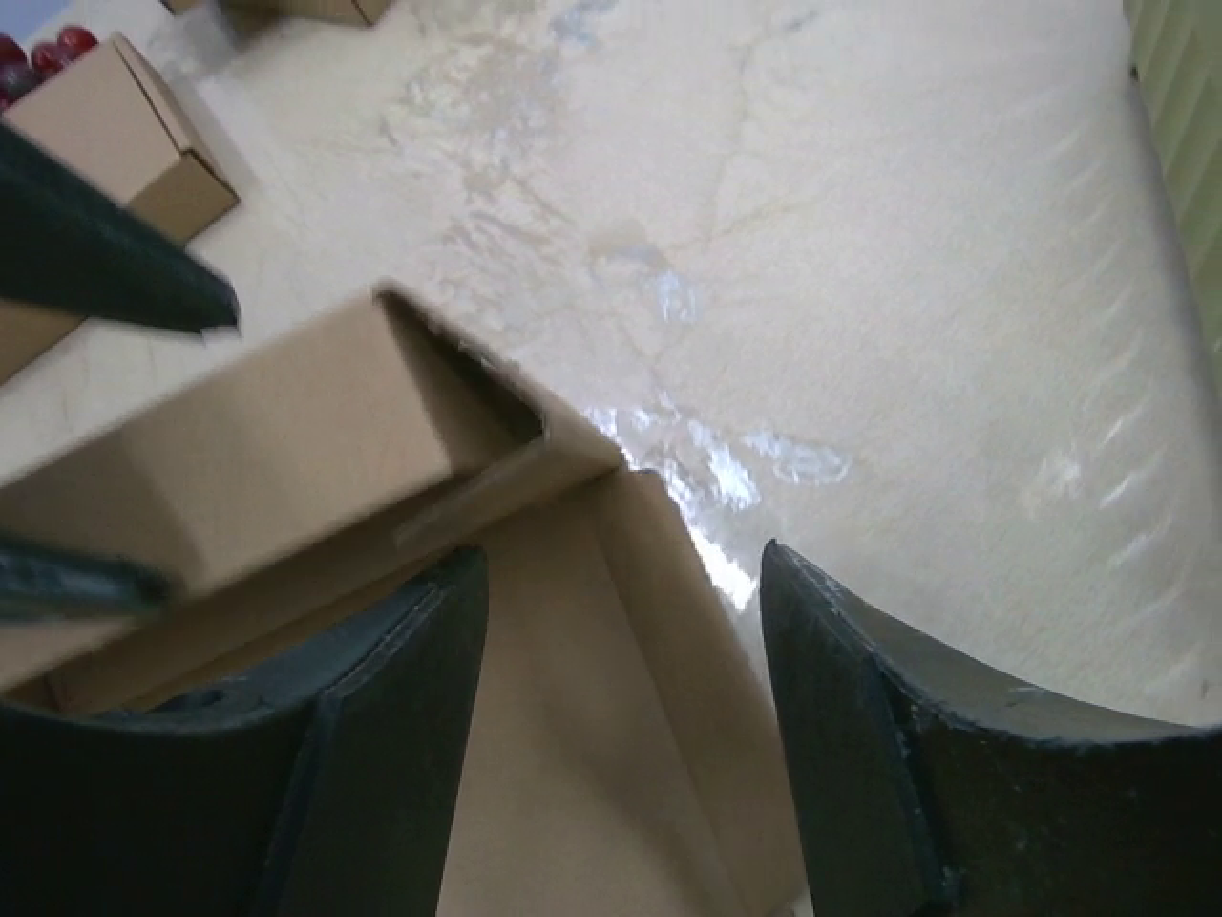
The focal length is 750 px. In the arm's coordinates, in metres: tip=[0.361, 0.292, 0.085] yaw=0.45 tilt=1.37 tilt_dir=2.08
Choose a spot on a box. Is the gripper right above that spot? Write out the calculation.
Box: pixel (107, 119)
Going straight down, the gripper lands at: (684, 644)
Gap right in the image ~ -0.255 m
Gap up in the image ~ 0.251 m
Image right, in the arm's axes = (cos(yaw), sin(yaw)) = (cos(0.45), sin(0.45)) = (0.900, 0.435)
Image up, in the arm's axes = (-sin(yaw), cos(yaw)) = (-0.435, 0.900)
Move = gap right * image right + gap up * image up = -0.255 * (0.900, 0.435) + 0.251 * (-0.435, 0.900) = (-0.339, 0.115) m
Goal = tip + move = (0.361, 0.292) + (-0.339, 0.115) = (0.022, 0.407) m
Length of the move = sqrt((-0.339)**2 + 0.115**2) = 0.358 m
Lined up (within 0.02 m)? 0.358 >= 0.02, so no
